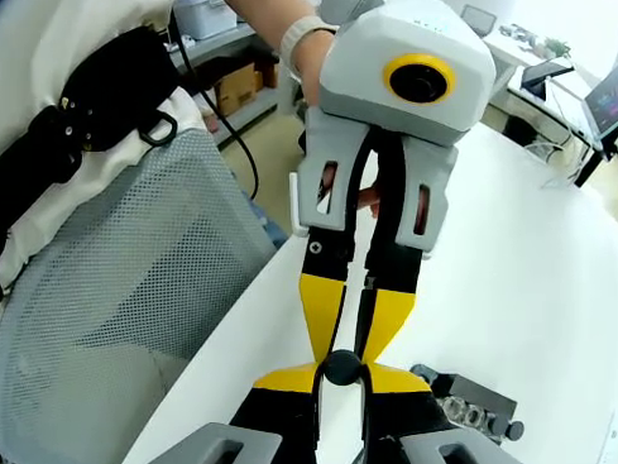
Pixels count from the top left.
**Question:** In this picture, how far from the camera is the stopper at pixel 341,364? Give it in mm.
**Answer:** Roughly 116 mm.

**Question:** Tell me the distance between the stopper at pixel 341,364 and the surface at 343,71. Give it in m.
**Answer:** Roughly 0.131 m.

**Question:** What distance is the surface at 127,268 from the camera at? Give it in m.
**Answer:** Roughly 0.207 m.

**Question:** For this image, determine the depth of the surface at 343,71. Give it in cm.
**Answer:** Roughly 9.5 cm.

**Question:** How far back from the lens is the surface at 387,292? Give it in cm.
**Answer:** Roughly 12.2 cm.

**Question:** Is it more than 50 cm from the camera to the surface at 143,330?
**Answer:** No.

